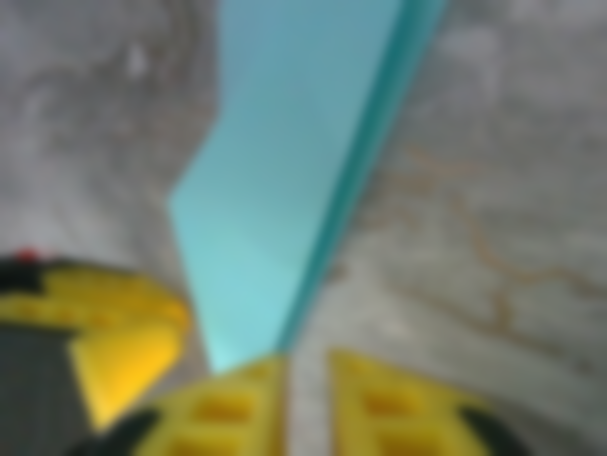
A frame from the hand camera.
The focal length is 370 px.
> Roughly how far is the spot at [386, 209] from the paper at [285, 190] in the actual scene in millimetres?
34
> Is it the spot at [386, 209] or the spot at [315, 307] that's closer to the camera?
spot at [386, 209]
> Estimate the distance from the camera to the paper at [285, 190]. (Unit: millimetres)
118
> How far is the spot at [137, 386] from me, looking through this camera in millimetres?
134
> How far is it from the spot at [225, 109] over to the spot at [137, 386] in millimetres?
105
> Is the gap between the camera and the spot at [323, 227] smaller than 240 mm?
yes
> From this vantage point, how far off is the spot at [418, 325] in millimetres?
99
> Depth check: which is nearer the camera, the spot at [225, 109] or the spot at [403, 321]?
spot at [403, 321]
